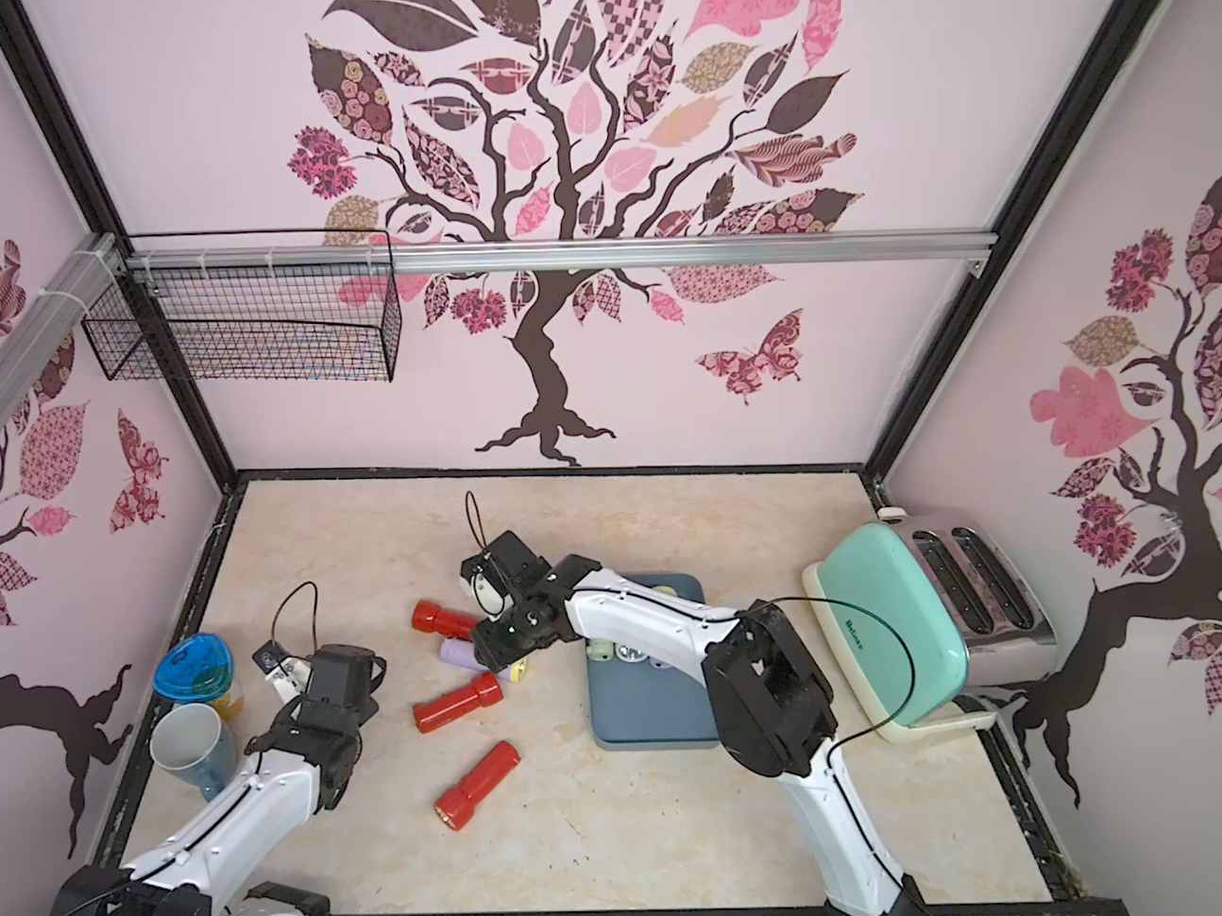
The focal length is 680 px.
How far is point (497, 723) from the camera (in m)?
0.933
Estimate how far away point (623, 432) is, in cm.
123.1
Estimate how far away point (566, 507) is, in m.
1.201
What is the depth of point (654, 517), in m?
1.174
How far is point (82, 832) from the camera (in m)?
0.859
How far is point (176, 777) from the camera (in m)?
0.816
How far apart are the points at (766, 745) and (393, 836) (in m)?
0.501
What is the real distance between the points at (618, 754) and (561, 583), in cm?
31.4
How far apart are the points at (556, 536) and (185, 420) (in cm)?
64.3
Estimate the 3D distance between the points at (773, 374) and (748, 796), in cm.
68.1
